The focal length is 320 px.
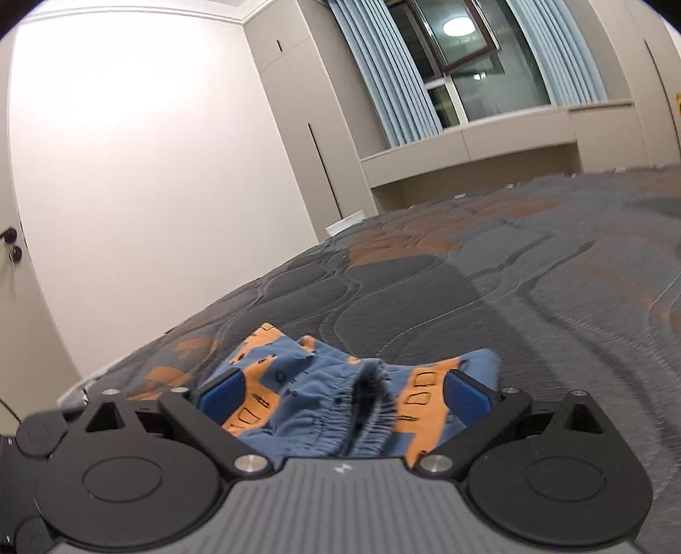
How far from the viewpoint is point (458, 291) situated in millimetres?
378

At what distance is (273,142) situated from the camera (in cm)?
212.2

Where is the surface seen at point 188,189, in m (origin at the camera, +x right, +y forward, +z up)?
(-0.912, 1.623, 0.632)

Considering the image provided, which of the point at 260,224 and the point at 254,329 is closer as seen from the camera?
the point at 254,329

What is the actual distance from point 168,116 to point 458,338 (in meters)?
2.03

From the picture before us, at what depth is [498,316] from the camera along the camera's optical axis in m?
0.28

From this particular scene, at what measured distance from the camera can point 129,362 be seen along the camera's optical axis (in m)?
0.57

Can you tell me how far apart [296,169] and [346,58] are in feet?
3.42

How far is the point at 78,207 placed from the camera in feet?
3.69

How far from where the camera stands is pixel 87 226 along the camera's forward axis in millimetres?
1172

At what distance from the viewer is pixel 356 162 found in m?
1.99

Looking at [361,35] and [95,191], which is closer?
[95,191]

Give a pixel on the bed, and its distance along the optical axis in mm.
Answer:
[489,277], 383 mm

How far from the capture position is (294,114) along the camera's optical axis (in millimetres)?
2042

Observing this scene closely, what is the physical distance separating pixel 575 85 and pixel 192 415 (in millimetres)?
2523

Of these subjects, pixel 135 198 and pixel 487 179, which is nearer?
pixel 135 198

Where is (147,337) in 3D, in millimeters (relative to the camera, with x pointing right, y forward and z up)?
(-1031, 1417, -212)

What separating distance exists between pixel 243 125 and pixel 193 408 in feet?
7.58
